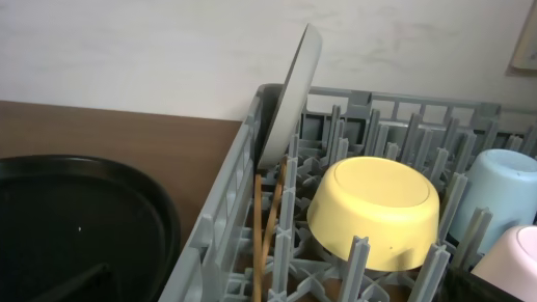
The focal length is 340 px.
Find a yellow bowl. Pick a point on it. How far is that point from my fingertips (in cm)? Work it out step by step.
Where the fingertips would meet: at (277, 282), depth ≈ 9.5 cm
Yellow bowl: at (375, 201), depth ≈ 26.4 cm
Ahead = object depth − fingertip depth = 26.4 − 9.5 = 16.9 cm
Right of the fingertips ≈ 7.6 cm
Down from the fingertips ≈ -0.1 cm
Total distance = √(ahead² + right² + down²) = √(16.9² + 7.6² + (-0.1)²) = 18.5 cm
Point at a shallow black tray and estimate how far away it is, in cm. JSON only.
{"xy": [56, 216], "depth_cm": 36.8}
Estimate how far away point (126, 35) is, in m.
0.579
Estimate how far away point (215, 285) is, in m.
0.256
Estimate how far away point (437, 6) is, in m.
0.532
